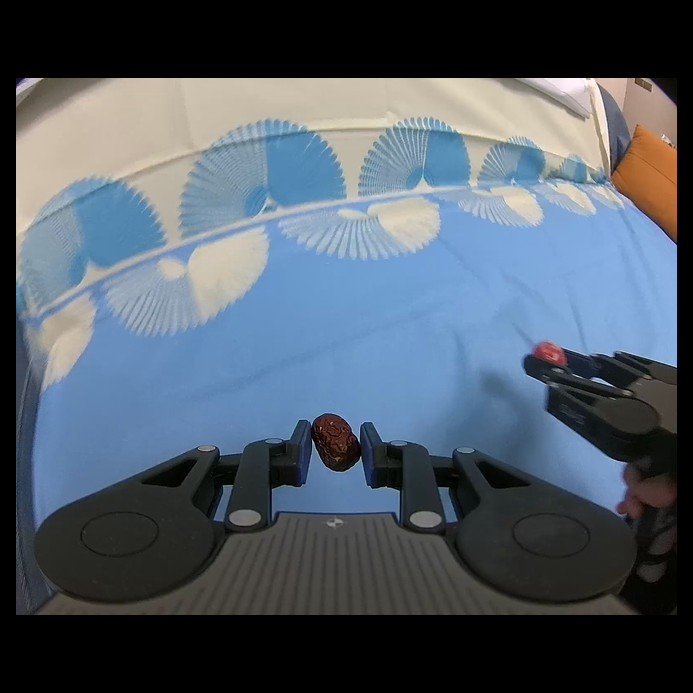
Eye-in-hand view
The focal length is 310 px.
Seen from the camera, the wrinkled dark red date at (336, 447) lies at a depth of 13.1 cm.
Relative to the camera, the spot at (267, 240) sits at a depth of 44.1 cm.
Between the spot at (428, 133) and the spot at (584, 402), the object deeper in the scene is the spot at (428, 133).
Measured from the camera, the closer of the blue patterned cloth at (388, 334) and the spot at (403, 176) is the blue patterned cloth at (388, 334).
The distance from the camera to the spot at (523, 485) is 7.0 cm.
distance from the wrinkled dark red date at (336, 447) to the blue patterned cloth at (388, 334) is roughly 22.6 cm
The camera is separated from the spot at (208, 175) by 37.0 cm.
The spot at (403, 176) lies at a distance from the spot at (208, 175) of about 34.7 cm.
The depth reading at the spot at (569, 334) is 32.9 cm.
